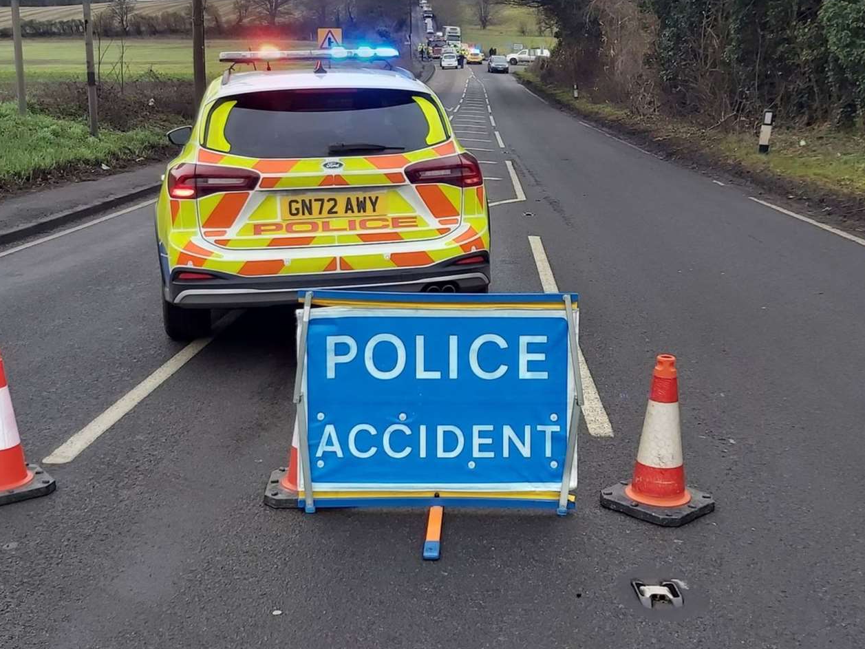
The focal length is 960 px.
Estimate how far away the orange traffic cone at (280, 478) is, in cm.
411.3
